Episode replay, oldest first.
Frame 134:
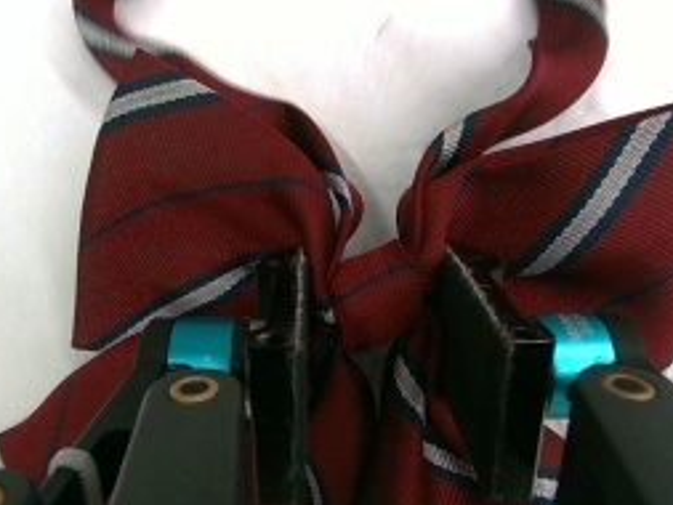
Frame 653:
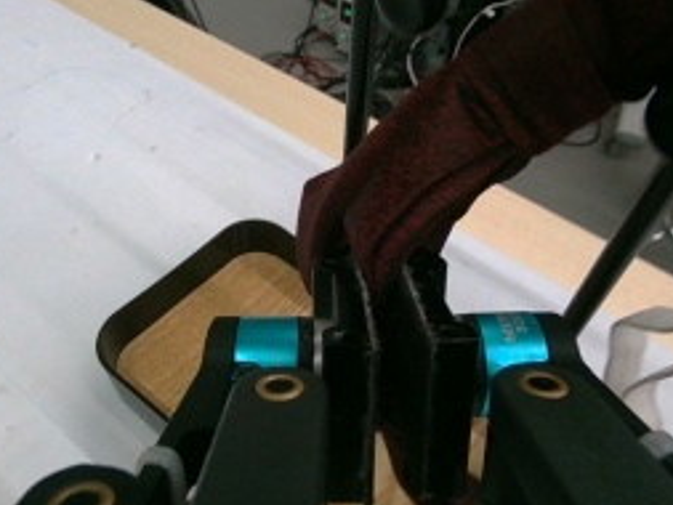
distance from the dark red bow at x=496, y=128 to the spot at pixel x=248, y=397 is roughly 2.1 inches
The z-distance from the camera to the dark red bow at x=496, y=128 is 3.5 inches.
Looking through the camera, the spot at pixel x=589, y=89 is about 3.2 inches away.
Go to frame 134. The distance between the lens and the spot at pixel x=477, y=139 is 3.9 inches.
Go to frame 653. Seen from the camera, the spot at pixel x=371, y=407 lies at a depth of 3.3 inches.
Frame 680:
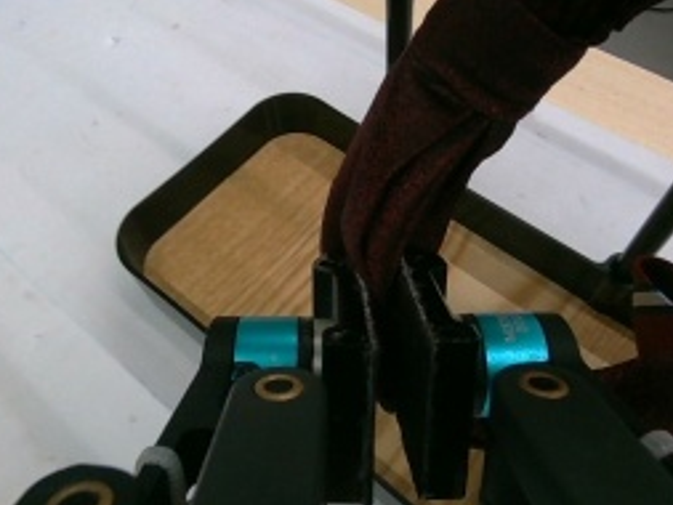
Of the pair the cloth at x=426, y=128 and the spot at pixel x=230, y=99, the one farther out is the spot at pixel x=230, y=99.
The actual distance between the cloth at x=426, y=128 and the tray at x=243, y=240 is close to 5.5 inches.
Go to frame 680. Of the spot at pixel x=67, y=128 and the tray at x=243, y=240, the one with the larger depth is the spot at pixel x=67, y=128.
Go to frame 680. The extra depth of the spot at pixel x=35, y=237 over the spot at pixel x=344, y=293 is 5.3 inches.
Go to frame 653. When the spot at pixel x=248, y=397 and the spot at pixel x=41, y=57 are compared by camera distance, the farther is the spot at pixel x=41, y=57.
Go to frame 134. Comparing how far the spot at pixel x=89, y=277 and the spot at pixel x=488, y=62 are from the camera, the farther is the spot at pixel x=488, y=62.
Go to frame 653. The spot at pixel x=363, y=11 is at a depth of 6.4 inches.
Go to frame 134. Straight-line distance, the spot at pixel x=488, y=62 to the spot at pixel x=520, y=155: 1.7 inches.
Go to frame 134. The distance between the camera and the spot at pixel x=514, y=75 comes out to 5.1 inches.
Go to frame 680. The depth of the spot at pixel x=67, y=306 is 8.5 inches.
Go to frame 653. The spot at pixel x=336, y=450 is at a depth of 3.4 inches.
